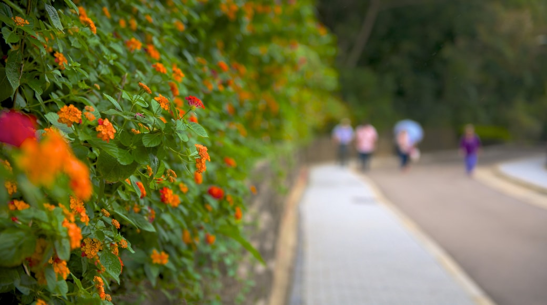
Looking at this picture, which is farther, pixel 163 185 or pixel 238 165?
pixel 238 165

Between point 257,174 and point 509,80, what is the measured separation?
117 ft

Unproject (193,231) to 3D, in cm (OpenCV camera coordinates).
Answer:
(-40, 39, 260)

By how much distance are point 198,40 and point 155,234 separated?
6.34ft

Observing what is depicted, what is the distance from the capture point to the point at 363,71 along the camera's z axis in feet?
100

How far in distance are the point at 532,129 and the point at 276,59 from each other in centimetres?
4217

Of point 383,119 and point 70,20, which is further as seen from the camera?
point 383,119

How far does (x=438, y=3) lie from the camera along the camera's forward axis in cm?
3338

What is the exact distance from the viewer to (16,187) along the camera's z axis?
1.06 metres

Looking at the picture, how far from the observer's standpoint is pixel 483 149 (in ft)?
130

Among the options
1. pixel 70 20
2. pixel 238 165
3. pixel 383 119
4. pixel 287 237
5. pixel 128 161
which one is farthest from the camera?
pixel 383 119

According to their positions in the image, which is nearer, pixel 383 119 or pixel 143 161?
pixel 143 161

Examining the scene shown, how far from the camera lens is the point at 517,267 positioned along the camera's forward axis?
6.91m

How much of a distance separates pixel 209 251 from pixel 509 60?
34.8 m

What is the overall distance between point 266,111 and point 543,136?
5131 centimetres

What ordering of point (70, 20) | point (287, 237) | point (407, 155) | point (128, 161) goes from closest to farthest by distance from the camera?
point (128, 161)
point (70, 20)
point (287, 237)
point (407, 155)

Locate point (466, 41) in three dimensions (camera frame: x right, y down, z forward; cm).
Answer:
(1227, -703, 3312)

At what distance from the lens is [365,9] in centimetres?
3203

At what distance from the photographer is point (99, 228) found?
1.40 meters

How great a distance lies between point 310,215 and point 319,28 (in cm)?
434

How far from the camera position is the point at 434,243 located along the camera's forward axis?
8.44 meters

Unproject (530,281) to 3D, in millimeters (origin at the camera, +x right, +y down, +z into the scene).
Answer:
(3108, 1559, 6301)

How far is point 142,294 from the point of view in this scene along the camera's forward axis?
2178mm
